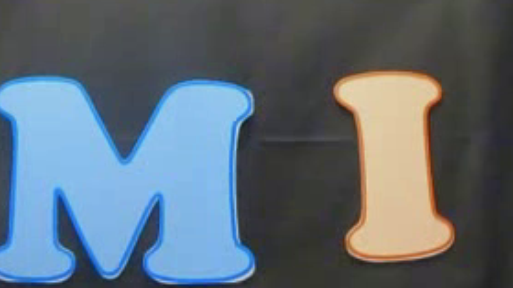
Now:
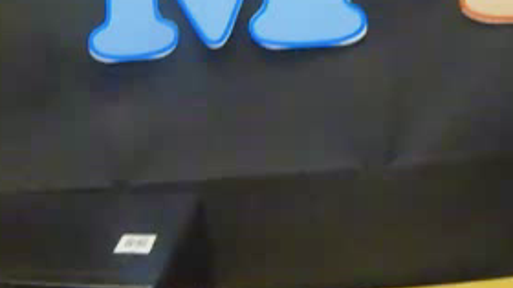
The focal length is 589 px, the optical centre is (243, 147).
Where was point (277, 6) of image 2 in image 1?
[171, 244]
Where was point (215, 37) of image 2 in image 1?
[110, 269]
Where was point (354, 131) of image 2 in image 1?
out of view
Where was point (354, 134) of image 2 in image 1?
out of view
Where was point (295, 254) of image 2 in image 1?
out of view
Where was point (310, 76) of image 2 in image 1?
out of view
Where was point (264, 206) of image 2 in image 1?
out of view
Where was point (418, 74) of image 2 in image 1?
out of view
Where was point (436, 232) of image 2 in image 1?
out of view
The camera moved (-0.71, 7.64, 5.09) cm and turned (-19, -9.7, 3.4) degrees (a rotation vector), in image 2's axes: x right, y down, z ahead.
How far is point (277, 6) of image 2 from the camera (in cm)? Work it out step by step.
In image 1: (171, 244)
Lens distortion: too large to triangulate
Estimated depth ≈ 65.0 cm
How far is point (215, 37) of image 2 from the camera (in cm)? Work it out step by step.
In image 1: (110, 269)
Lens distortion: too large to triangulate
Estimated depth ≈ 65.9 cm
